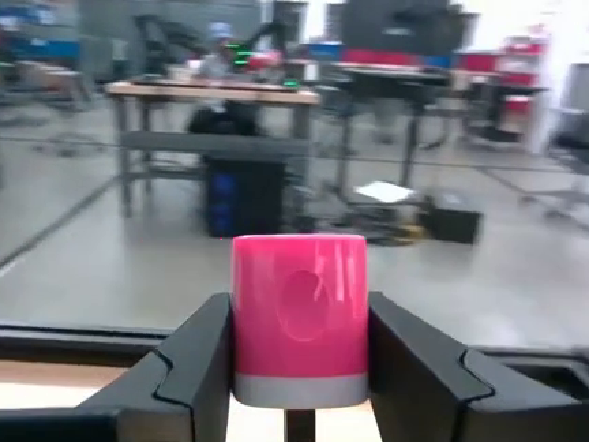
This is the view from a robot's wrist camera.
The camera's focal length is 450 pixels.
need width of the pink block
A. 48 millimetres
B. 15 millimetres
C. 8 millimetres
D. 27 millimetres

D

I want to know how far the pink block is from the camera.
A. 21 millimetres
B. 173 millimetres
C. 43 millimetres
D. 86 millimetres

D

